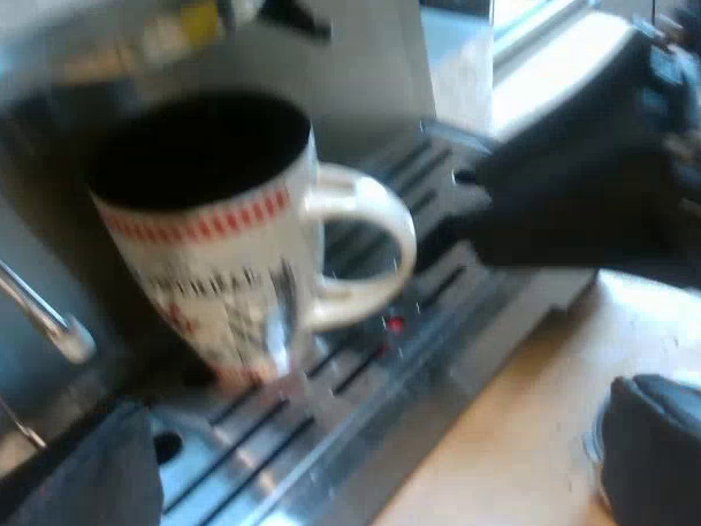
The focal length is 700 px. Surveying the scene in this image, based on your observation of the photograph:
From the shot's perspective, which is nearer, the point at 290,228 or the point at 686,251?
the point at 686,251

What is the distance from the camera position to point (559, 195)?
20.6cm

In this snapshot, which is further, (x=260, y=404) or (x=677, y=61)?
(x=260, y=404)

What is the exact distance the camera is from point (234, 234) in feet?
0.760

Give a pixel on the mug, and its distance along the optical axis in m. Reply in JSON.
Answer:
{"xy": [226, 249], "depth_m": 0.235}

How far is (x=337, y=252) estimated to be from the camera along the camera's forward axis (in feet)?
1.177

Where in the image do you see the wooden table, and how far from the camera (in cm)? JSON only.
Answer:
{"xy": [519, 449], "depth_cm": 32.5}

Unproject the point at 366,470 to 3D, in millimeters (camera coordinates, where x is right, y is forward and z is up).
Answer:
(6, 275, -82)

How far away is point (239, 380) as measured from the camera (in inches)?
11.70

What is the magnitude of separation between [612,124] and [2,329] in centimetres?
23.5

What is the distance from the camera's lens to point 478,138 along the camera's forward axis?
1.399 ft

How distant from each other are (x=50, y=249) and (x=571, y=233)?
19.7 centimetres

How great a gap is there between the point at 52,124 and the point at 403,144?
0.217m

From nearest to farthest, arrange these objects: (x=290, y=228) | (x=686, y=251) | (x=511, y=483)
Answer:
(x=686, y=251), (x=290, y=228), (x=511, y=483)

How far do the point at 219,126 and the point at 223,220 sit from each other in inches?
2.53

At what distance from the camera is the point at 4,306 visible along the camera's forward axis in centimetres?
27.5

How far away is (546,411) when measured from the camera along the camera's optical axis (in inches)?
13.36

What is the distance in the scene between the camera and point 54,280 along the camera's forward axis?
0.285 meters

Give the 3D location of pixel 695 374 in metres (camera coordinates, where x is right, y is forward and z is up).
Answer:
(0.171, 0.346, -0.055)

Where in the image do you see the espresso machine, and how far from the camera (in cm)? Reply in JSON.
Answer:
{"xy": [370, 59], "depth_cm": 38.9}

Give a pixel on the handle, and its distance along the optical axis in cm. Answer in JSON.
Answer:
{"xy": [375, 249], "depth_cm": 35.7}
